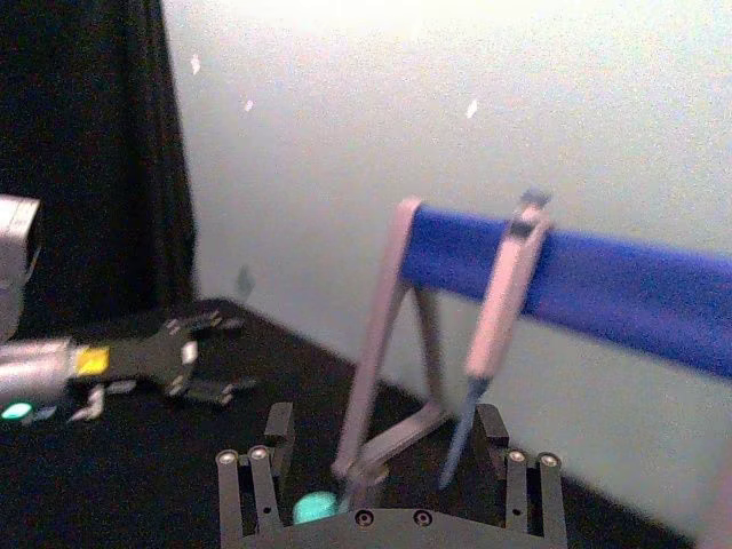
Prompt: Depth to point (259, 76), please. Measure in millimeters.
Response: Roughly 717mm.

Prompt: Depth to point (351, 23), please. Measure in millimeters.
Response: Roughly 559mm.

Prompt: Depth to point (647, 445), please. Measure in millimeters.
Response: Roughly 408mm.

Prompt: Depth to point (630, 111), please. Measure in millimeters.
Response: Roughly 368mm.

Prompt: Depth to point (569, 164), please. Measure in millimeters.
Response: Roughly 411mm.

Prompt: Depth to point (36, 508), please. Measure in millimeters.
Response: Roughly 395mm.

